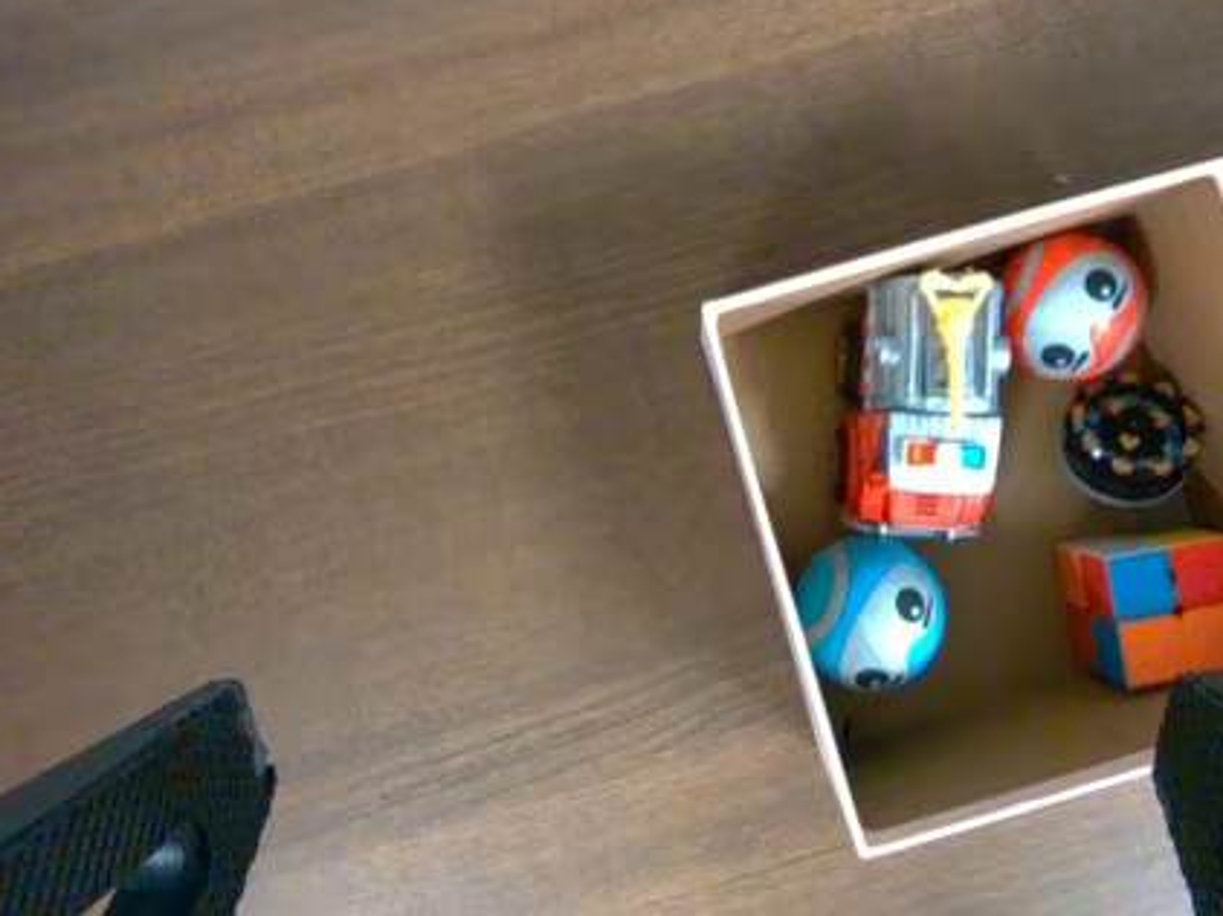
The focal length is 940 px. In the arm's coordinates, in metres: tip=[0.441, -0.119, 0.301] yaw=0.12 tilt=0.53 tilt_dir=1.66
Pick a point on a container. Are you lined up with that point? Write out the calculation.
Container: pixel (766, 529)
Where the gripper would land: (703, 527)
Error right in the picture: about 0.021 m
Error up in the picture: about 0.007 m
Picture right, in the arm's axes = (cos(yaw), sin(yaw)) = (cos(0.12), sin(0.12)) = (0.993, 0.120)
Picture up, in the arm's axes = (-sin(yaw), cos(yaw)) = (-0.120, 0.993)
Move = error right * picture right + error up * picture up = 0.021 * (0.993, 0.120) + 0.007 * (-0.120, 0.993) = (0.020, 0.009) m
Target = tip + move = (0.441, -0.119) + (0.020, 0.009) = (0.461, -0.110) m
Length of the move = sqrt(0.020^2 + 0.009^2) = 0.022 m
Lined up (within 0.02 m)? 0.022 >= 0.02, so no
